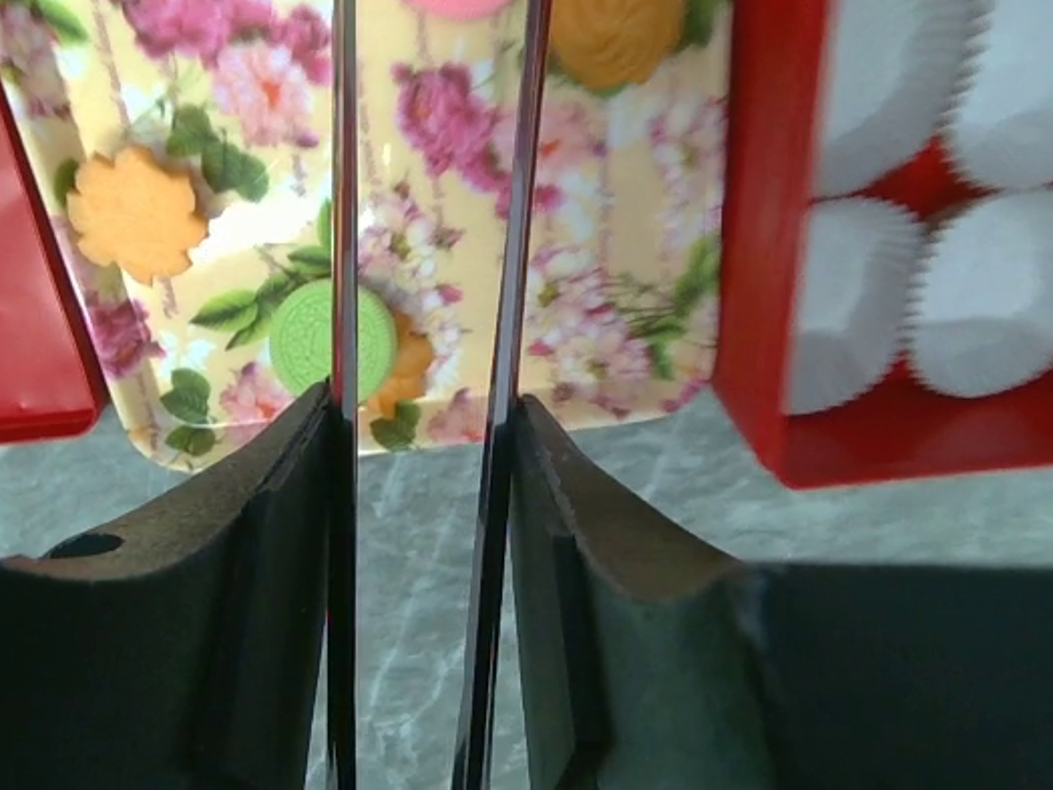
Is the orange cookie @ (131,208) less than 2cm wide? Answer yes or no.
No
From the floral tray @ (203,67) to the orange cookie @ (131,208): what is the 3D move in camera-relative left/right, up/down and forward/back? Give it in cm.
left by 2.4, then down by 4.3, then forward by 0.4
